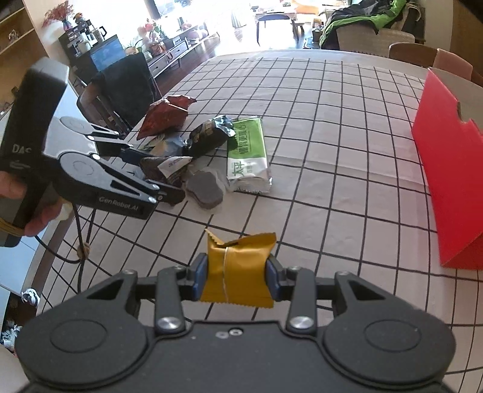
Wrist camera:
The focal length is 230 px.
So how far is the black packet at (215, 131) from the green packet at (249, 172)? I need it in inches. Leave out the unit.
Answer: 2.9
Please work out how wide the green packet at (249, 172) is. I need it in inches. Leave out the unit.
Answer: 1.8
